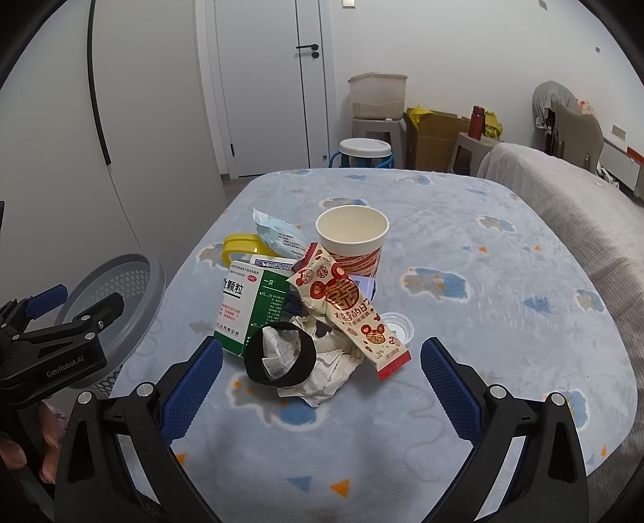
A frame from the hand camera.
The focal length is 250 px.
Is the blue blanket-covered table near x=462, y=225 farther from the camera than the spot at pixel x=328, y=178? Answer yes or no.
Answer:
no
At what distance from the camera does the spot at pixel x=298, y=128 appear?
Answer:
159.8 centimeters
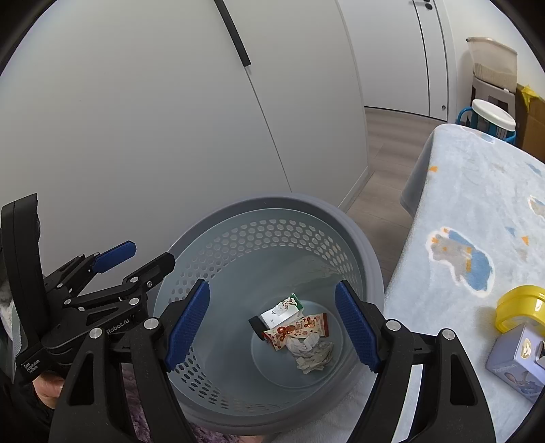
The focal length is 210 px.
Is the tissue near x=313, y=354 farther from the camera than the wrapper near x=300, y=329? Answer yes or no.
Answer:
no
At what distance from the camera does the bin near x=354, y=235 appear?
Answer:
17.6 centimeters
